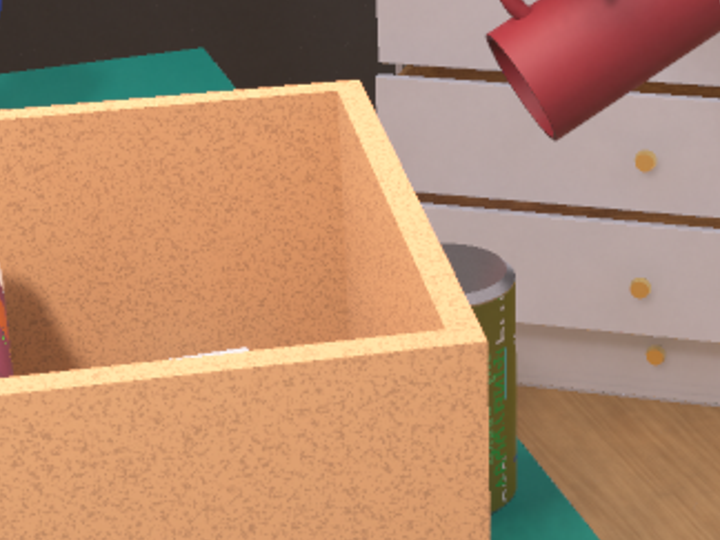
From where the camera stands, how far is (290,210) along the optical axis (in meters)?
0.879

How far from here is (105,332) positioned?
889 mm

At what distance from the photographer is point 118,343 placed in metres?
0.892

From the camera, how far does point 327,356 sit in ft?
2.074

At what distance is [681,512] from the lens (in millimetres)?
2483

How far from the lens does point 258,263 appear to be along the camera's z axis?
88.7 centimetres

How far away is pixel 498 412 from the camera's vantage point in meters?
0.927

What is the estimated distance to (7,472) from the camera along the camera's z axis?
2.064 feet
